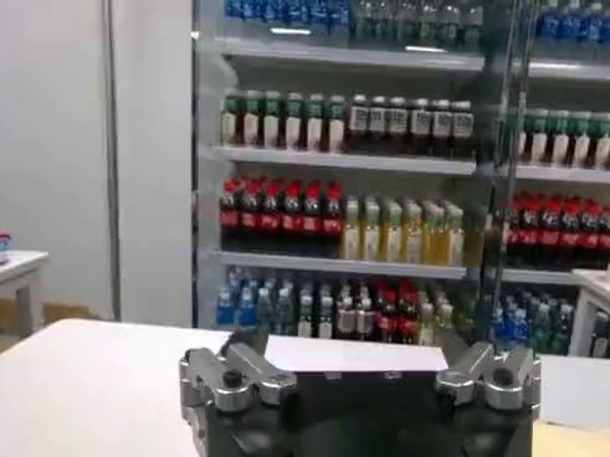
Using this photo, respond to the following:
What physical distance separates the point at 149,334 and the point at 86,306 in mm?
1741

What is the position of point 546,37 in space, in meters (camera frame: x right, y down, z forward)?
(0.808, -0.640, 1.323)

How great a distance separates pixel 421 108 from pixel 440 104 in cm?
6.5

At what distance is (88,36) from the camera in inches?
76.27

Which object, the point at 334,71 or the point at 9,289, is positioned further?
the point at 334,71

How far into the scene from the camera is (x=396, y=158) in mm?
1338

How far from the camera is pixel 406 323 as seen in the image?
1418 millimetres

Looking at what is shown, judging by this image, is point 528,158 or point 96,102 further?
point 96,102

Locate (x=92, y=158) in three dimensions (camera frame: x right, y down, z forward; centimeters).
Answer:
(-101.4, -33.6, 202.7)

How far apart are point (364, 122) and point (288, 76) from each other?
0.452m

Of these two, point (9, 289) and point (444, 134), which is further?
point (444, 134)

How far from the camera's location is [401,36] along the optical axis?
1353 millimetres

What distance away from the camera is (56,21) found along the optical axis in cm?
194.1

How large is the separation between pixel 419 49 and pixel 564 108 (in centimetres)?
66.6

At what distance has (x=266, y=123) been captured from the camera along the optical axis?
1384 mm

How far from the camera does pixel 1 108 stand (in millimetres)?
2032

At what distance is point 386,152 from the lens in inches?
55.21
